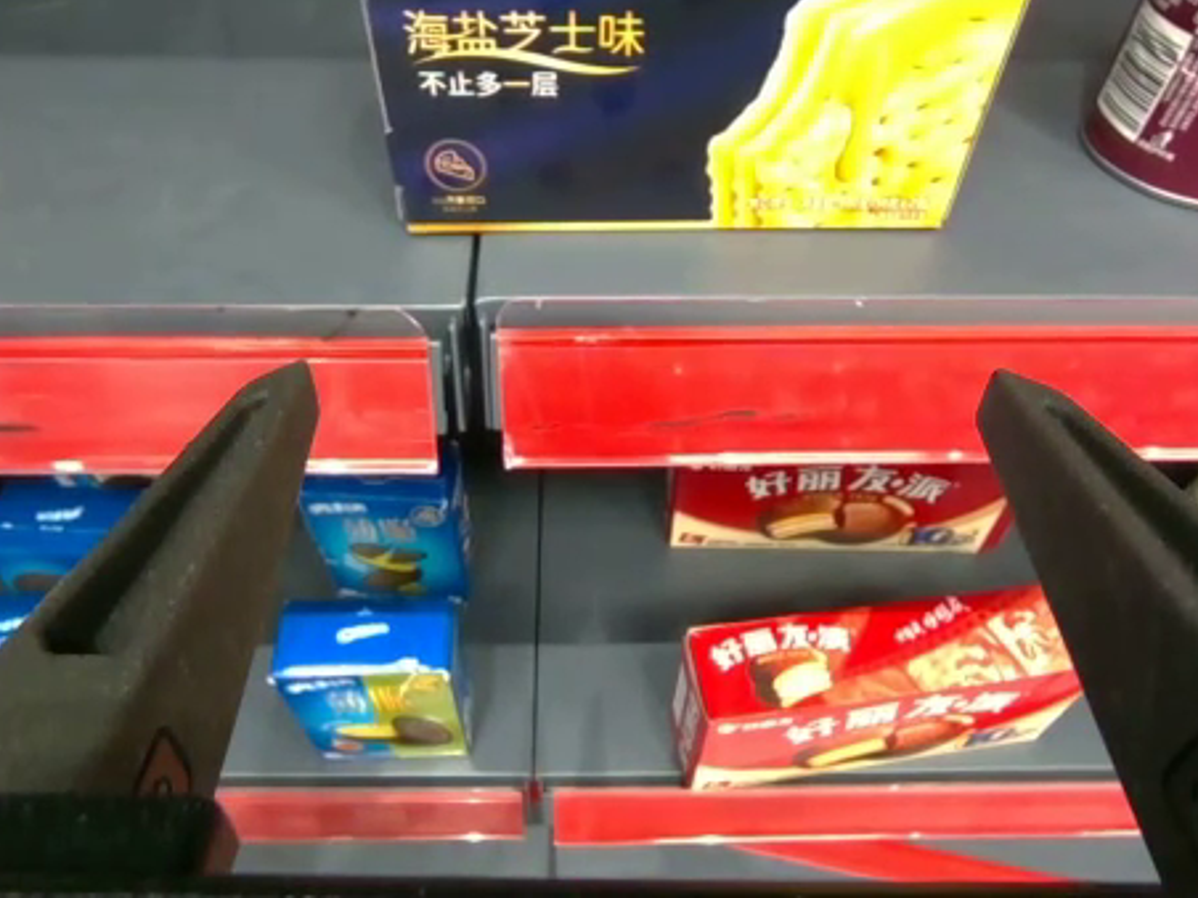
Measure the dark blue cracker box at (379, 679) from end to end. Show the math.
True size ≈ 10.2 cm
Endpoints: (271, 679), (462, 679)
Size in the image = 462 - 271 = 191 px
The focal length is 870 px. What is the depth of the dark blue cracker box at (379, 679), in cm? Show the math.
Distance = focal length × true size / size in the image = 870 × 10.2 / 191 = 46.5 cm
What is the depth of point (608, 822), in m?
0.56
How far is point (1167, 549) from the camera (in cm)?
9.0
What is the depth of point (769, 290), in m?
0.24
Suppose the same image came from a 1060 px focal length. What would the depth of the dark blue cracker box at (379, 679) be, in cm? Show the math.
Distance = focal length × true size / size in the image = 1060 × 10.2 / 191 = 56.6 cm
